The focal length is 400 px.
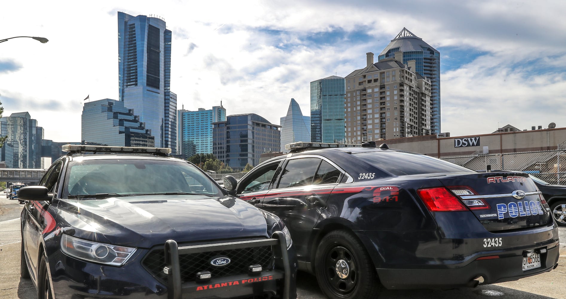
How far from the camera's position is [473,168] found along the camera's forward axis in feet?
91.7

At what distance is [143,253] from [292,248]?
3.90 ft

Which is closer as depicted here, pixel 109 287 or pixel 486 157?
pixel 109 287

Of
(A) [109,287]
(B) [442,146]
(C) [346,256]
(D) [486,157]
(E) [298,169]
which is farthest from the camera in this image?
(B) [442,146]

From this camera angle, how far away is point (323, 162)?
4613mm

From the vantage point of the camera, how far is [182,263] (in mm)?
2648

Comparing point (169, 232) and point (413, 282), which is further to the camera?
point (413, 282)

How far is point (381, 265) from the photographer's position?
140 inches

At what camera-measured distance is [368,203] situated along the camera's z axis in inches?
147

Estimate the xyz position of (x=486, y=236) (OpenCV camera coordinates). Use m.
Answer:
(1.65, 0.71, 3.29)

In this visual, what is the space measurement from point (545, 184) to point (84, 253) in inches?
440

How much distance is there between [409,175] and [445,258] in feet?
2.71

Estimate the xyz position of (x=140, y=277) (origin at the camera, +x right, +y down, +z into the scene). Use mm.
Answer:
(-902, 816, 2566)

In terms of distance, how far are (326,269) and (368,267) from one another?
0.61 m

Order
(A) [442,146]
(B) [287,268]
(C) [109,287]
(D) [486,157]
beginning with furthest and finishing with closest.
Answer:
(A) [442,146] > (D) [486,157] > (B) [287,268] > (C) [109,287]

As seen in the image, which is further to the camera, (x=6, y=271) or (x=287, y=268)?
(x=6, y=271)

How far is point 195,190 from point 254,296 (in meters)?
1.64

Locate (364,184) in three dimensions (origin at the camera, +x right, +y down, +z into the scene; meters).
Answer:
(0.79, 0.34, 3.92)

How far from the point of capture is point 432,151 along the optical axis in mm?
67000

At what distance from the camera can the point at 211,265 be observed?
2.74m

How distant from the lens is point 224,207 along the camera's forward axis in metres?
3.48

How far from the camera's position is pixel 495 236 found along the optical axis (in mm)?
3334

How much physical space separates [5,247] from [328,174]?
708 cm
